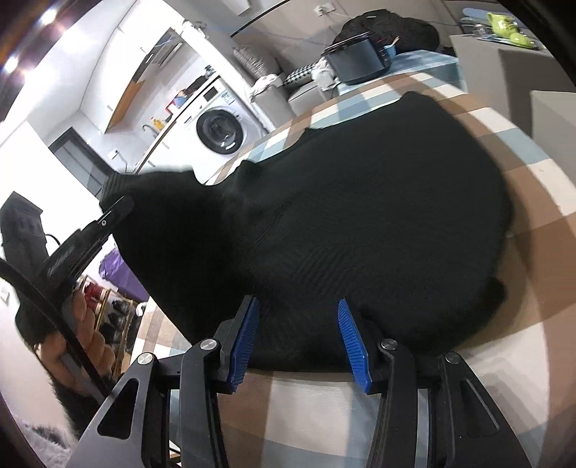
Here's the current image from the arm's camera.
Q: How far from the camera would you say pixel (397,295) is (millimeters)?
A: Roughly 114 mm.
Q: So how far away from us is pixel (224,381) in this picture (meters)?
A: Roughly 0.060 m.
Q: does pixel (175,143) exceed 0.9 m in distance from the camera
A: Yes
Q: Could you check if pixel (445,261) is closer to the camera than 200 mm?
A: Yes
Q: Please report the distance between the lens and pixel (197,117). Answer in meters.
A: I'd say 1.696 m.
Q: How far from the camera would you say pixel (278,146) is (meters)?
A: About 0.452 m.
